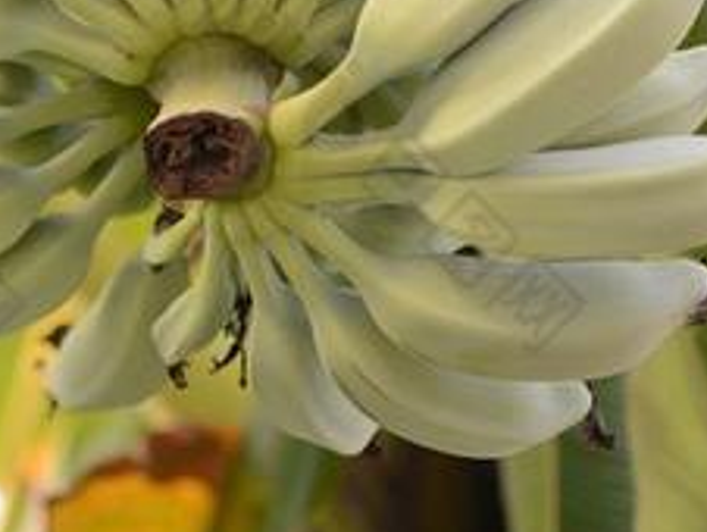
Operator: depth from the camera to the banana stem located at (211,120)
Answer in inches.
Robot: 39.3 in
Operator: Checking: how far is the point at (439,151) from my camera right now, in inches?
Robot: 39.0 in
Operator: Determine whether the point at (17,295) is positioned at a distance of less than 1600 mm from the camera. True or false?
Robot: true
